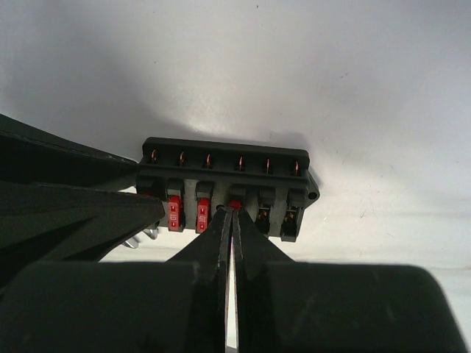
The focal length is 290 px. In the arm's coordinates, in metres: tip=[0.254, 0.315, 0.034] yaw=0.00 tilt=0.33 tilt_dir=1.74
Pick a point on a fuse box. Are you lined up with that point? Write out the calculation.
Fuse box: at (224, 173)
Spot straight below the gripper: (228, 203)
Offset right in the image ≈ -0.002 m
Offset up in the image ≈ 0.016 m
Image right, in the arm's axes = (cos(yaw), sin(yaw)) = (cos(0.00), sin(0.00)) = (1.000, 0.000)
Image up, in the arm's axes = (-sin(yaw), cos(yaw)) = (0.000, 1.000)
Move = offset right * image right + offset up * image up = -0.002 * (1.000, 0.000) + 0.016 * (0.000, 1.000) = (-0.002, 0.016) m
Target = tip + move = (0.254, 0.315) + (-0.002, 0.016) = (0.252, 0.331) m
Distance to move = sqrt((-0.002)^2 + 0.016^2) = 0.016 m
Lined up (within 0.02 m)? 0.016 < 0.02, so yes
